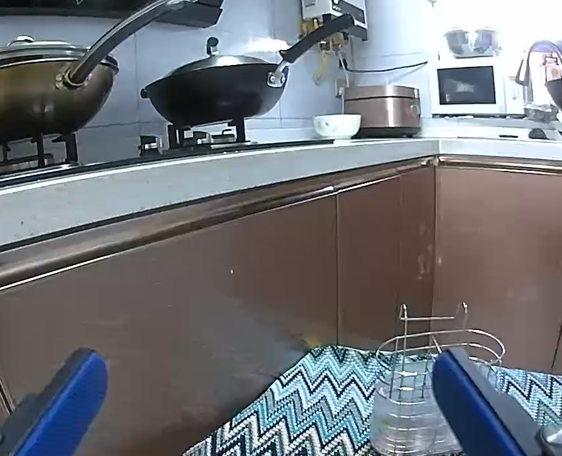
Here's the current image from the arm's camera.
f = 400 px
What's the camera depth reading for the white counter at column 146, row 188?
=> 38.0cm
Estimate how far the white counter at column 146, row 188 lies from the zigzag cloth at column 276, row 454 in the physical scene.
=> 33.8cm
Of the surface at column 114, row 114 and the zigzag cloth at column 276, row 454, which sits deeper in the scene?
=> the surface at column 114, row 114
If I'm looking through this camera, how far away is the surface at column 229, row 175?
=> 46.9cm
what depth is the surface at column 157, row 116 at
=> 101.7cm
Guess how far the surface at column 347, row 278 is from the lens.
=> 73.6cm
